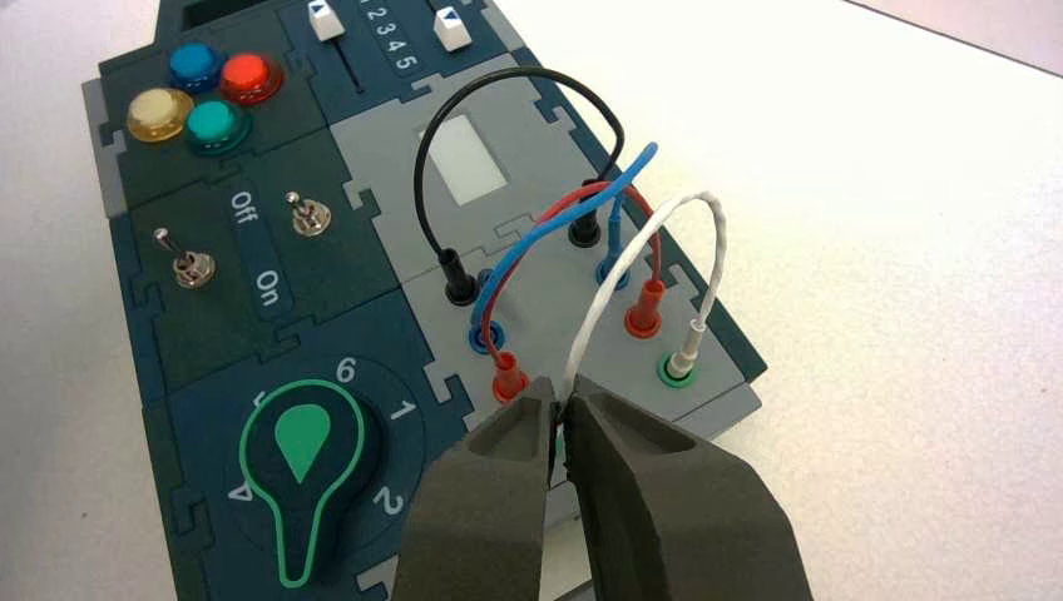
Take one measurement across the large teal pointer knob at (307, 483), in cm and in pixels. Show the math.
Actual span ~ 4.0 cm
Opposite edges: (240, 447), (347, 505)
Apparent span = sqrt((347 - 240)**2 + (505 - 447)**2) = 122 px
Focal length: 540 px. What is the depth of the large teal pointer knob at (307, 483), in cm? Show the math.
Distance from the camera = focal length * actual span / apparent span = 540 * 4.0 / 122 = 17.7 cm
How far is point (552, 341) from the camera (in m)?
0.205
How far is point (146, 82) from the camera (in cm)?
27.9
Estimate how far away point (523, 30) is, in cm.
40.6
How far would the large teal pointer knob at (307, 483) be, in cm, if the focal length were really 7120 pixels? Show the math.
Distance from the camera = focal length * actual span / apparent span = 7120 * 4.0 / 122 = 233.4 cm
